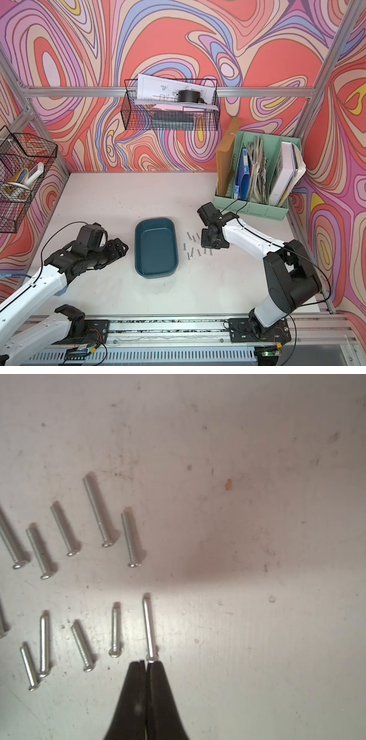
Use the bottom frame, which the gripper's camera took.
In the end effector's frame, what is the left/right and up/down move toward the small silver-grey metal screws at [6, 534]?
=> left by 3.8 inches, up by 1.6 inches
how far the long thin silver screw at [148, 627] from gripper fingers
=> about 2.0 inches
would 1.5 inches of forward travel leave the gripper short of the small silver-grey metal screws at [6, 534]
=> yes
